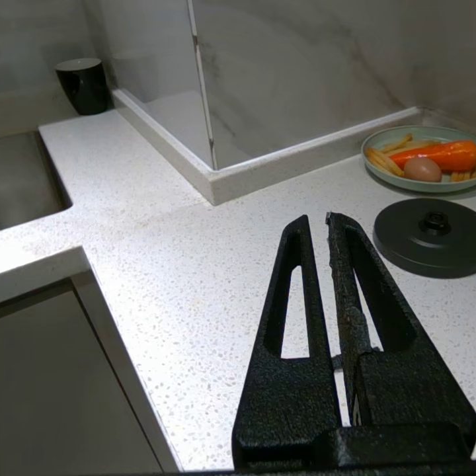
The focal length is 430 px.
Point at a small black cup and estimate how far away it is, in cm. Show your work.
Pixel: (82, 81)
Edges: (76, 59), (91, 114)
Span in the image = √((91 − 76)² + (114 − 59)²) = 57 px
Real span ≈ 11.4 cm
Depth = focal length × real span / span in the image = 430 × 11.4 / 57 = 86.0 cm
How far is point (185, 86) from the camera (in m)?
0.558
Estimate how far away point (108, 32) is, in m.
0.811
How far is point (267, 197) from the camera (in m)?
0.611
